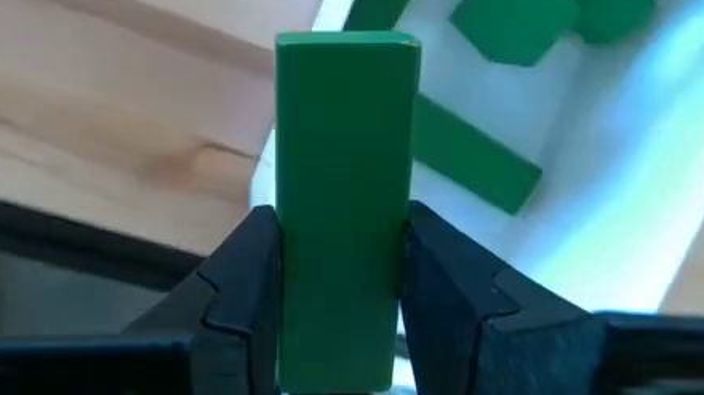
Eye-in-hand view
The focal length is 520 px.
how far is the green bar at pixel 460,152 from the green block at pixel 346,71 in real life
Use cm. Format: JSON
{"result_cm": 16.2}
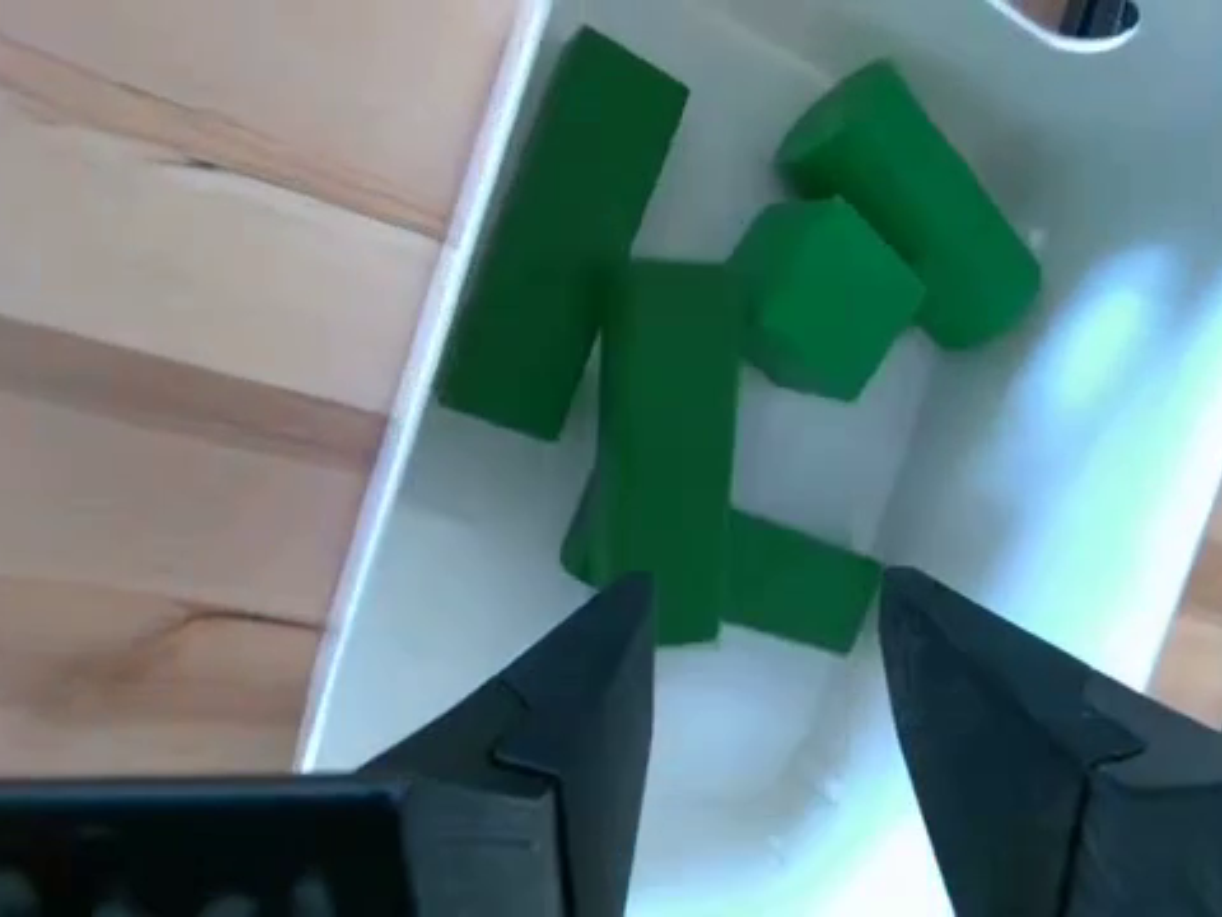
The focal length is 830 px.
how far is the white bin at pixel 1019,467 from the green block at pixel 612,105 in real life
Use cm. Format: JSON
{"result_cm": 11.8}
